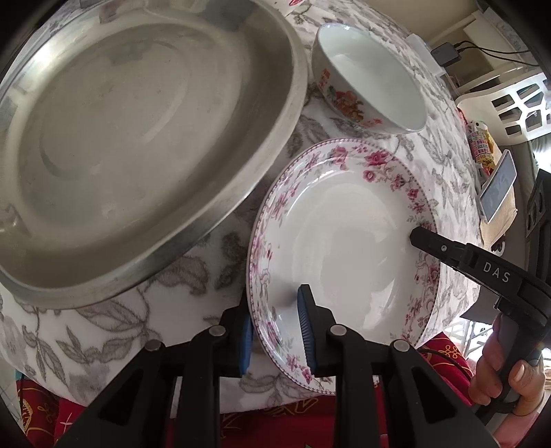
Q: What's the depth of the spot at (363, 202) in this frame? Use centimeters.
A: 15.1 centimeters.
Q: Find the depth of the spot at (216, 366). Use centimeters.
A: 6.1 centimeters.
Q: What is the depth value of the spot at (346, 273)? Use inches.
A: 5.7 inches.
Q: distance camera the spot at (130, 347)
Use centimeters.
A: 10.1 centimeters.
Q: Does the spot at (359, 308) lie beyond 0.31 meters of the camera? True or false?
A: False.
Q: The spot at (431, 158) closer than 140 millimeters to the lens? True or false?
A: False.
